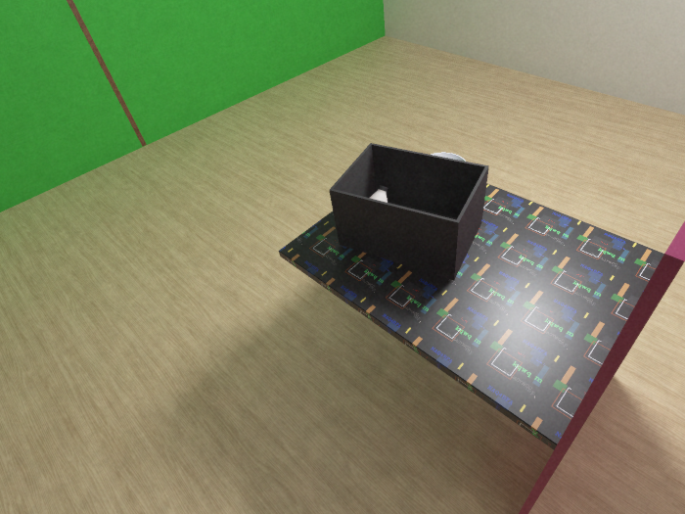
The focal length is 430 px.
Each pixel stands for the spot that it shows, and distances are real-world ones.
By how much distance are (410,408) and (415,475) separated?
23.1 cm

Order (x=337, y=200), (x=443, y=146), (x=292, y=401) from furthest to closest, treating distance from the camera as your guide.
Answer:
(x=443, y=146) > (x=292, y=401) > (x=337, y=200)

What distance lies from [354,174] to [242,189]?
1604 mm

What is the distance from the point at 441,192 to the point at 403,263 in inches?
10.56

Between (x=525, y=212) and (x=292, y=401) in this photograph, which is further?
(x=292, y=401)

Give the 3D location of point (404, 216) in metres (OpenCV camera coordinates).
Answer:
(0.166, -0.108, 1.147)

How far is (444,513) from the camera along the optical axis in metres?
1.389

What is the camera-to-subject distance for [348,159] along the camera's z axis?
2.853m

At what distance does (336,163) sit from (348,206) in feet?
5.472

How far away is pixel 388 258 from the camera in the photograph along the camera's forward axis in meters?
1.308

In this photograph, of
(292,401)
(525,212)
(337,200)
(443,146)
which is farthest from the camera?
(443,146)

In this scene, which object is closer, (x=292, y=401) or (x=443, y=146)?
(x=292, y=401)

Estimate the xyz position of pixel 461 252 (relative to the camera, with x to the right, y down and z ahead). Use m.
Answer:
(0.333, -0.014, 1.200)

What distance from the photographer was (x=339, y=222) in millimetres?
1306

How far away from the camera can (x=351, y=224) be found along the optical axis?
1.282m

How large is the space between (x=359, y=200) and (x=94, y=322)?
1640 millimetres

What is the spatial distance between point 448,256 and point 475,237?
21.2 cm

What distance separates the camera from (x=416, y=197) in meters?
1.420

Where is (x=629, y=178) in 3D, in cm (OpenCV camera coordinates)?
(161.3, -44.1, 236.5)

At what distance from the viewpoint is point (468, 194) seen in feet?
4.282

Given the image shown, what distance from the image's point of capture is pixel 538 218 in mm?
1348

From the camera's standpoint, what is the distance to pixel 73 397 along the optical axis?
187.0 cm

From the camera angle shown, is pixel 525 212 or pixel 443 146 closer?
pixel 525 212
